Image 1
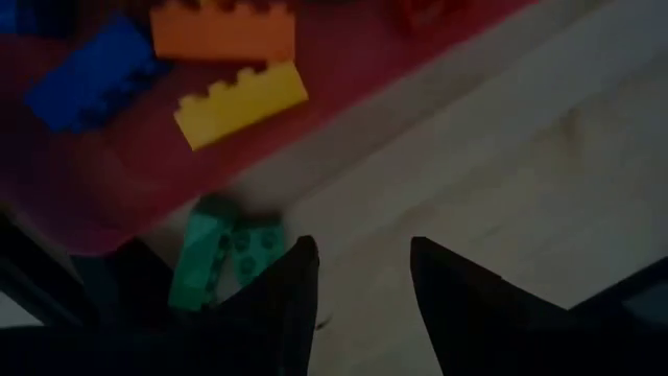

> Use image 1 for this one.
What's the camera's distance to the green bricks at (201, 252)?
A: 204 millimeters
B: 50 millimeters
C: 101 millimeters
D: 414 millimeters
A
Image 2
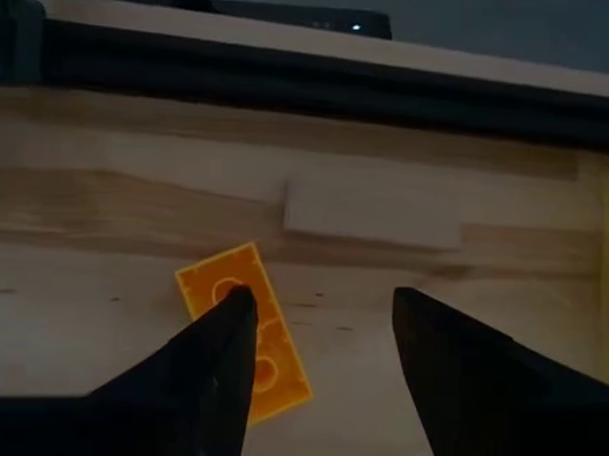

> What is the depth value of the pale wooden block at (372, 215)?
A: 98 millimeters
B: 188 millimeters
B
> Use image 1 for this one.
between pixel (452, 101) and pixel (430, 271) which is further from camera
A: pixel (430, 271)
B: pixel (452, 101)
B
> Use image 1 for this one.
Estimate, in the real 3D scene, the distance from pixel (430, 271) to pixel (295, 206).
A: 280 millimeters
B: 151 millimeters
B
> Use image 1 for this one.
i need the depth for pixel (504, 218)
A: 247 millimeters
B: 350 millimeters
A
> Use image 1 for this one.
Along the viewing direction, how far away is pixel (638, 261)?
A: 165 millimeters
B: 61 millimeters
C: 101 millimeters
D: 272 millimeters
D
